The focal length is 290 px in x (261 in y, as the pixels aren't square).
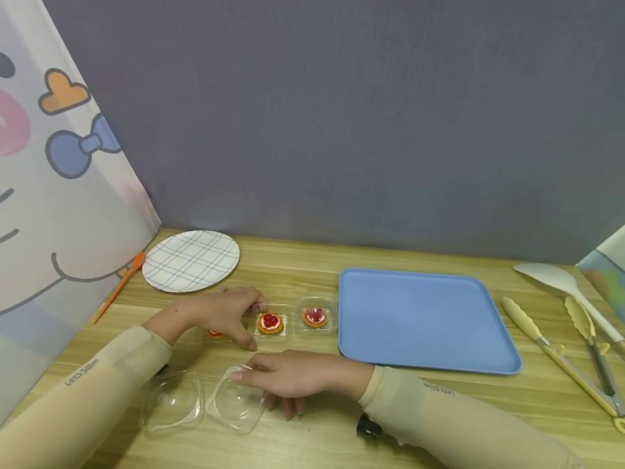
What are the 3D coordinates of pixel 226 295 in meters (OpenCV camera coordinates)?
(-0.138, 0.109, 0.476)

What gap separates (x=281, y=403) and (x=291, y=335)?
119 mm

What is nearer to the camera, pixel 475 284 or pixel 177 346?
pixel 177 346

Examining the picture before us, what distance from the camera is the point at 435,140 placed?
0.461m

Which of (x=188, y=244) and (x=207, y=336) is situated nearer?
(x=207, y=336)

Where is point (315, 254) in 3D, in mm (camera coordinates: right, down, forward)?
(7, 50, 664)

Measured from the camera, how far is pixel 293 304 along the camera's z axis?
555 mm

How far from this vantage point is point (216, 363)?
1.560ft

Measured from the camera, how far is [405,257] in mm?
666

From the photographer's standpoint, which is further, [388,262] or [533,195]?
[388,262]

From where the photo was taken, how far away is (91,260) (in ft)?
1.794

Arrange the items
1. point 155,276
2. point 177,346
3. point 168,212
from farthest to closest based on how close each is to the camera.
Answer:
point 168,212, point 155,276, point 177,346

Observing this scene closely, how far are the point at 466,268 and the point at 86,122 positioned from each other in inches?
30.80

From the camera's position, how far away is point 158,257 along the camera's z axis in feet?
2.130

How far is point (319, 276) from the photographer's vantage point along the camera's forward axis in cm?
61.3

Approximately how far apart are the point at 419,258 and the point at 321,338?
12.14 inches

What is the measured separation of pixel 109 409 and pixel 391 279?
496 mm

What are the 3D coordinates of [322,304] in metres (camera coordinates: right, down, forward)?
(0.018, 0.147, 0.553)

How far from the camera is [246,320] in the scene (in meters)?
0.519

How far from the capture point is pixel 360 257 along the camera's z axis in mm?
661

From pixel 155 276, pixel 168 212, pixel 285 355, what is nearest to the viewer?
pixel 285 355

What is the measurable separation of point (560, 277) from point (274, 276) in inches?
24.04

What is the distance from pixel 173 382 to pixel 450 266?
58.1cm
